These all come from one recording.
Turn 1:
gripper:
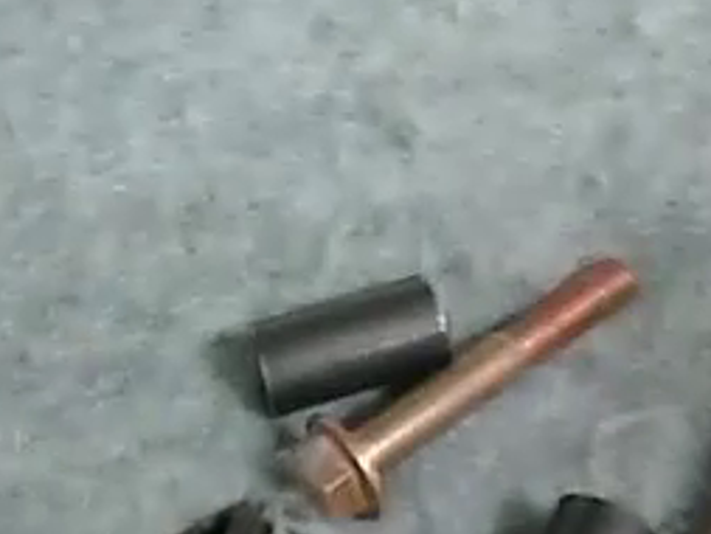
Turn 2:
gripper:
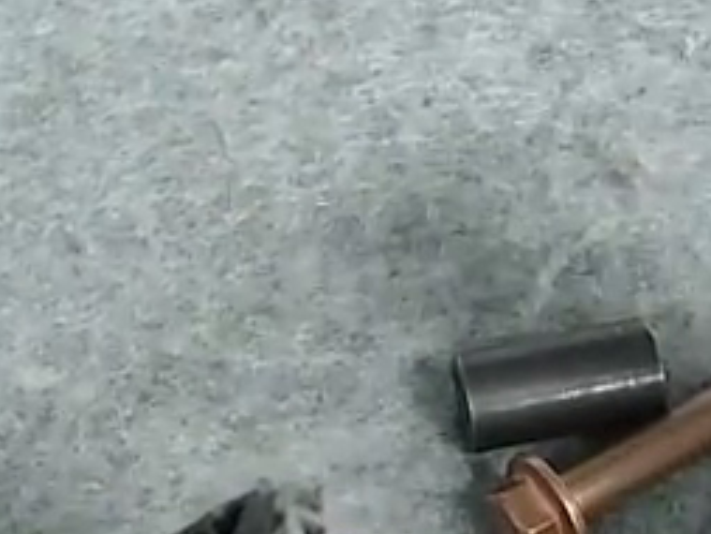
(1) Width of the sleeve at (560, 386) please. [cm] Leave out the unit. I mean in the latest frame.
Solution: 1.7
